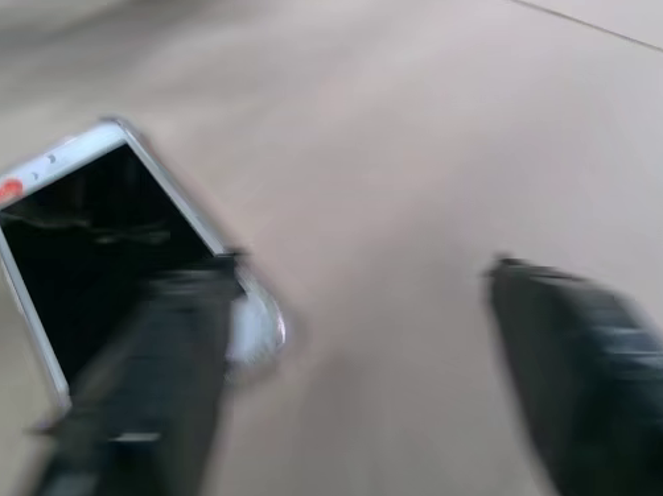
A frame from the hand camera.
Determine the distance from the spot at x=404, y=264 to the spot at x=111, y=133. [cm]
Approximately 12.7 centimetres.
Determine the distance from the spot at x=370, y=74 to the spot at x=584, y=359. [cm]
Approximately 15.7 centimetres.
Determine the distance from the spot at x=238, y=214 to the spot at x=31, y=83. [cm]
Approximately 14.6 centimetres.
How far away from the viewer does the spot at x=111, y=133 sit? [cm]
Approximately 19.8 centimetres.
